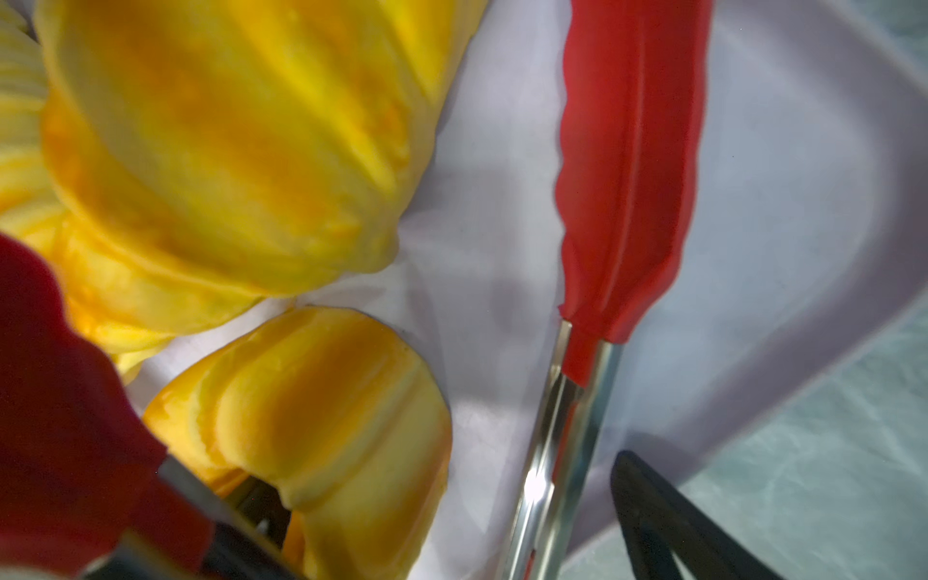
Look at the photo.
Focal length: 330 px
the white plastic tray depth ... 3 inches
